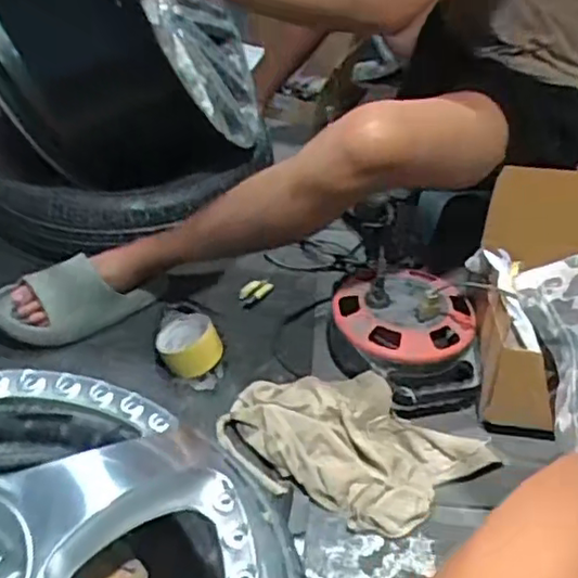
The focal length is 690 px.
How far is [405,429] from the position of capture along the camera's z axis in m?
0.888

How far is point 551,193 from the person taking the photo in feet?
3.192

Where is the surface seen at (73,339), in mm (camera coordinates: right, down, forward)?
(-318, 75, 1031)

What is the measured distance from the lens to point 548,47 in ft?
3.227

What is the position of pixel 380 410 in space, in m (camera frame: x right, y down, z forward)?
(0.115, 0.154, 0.874)

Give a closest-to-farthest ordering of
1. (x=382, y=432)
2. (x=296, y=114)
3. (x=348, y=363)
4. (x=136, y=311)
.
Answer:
1. (x=382, y=432)
2. (x=348, y=363)
3. (x=136, y=311)
4. (x=296, y=114)

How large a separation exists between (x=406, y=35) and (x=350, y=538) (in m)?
0.816

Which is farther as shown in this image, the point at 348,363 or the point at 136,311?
the point at 136,311

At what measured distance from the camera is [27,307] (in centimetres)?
100.6

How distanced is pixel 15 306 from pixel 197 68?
48.9cm

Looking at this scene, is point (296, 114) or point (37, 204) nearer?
point (37, 204)

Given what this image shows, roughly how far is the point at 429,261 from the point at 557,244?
20.0cm

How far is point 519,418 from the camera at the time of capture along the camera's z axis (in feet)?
2.957

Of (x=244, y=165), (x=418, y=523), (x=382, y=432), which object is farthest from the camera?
(x=244, y=165)

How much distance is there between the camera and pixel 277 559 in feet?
1.915

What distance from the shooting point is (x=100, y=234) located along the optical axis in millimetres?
1154

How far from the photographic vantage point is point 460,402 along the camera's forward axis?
3.099 ft

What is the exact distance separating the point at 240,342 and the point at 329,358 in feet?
0.450

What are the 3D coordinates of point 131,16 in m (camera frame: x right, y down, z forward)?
(-0.218, -0.377, 0.962)

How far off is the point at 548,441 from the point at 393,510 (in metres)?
0.256

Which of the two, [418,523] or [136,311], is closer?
[418,523]

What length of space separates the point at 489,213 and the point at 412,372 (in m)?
0.265

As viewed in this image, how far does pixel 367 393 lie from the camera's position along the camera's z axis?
0.884m
